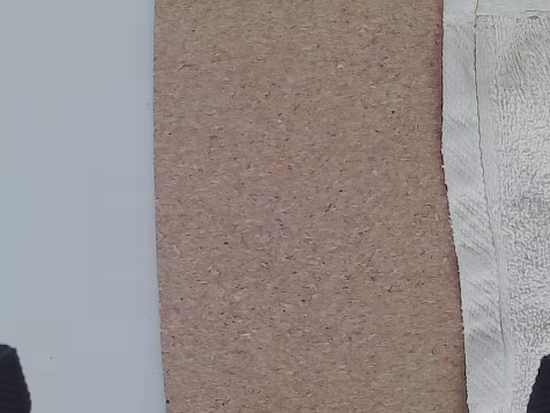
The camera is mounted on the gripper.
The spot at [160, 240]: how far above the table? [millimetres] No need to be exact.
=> 0
